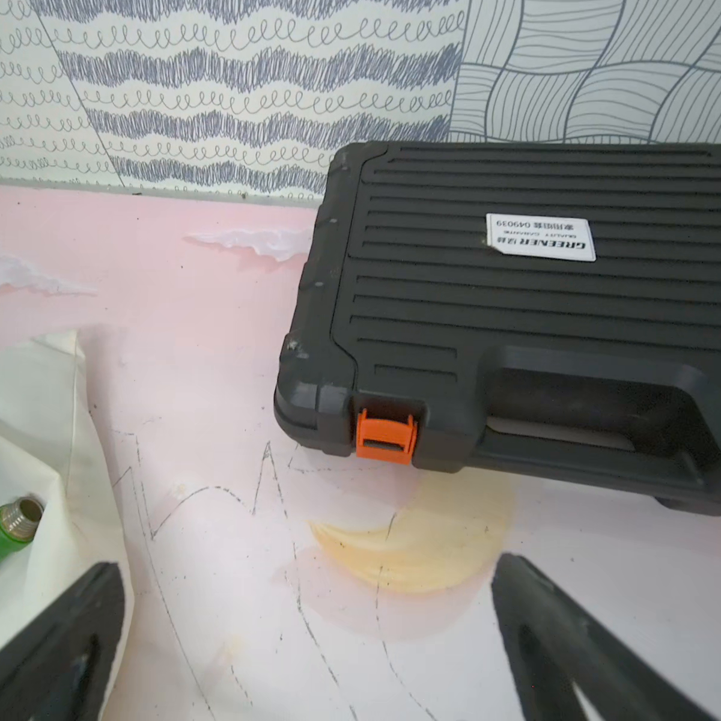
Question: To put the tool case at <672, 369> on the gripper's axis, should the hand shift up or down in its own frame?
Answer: Down

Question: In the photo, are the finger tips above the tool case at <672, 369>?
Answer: No

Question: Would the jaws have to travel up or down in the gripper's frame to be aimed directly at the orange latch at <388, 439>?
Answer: Down

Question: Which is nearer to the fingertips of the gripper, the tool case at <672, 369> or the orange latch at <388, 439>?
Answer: The orange latch

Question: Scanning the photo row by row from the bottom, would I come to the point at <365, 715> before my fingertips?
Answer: Yes

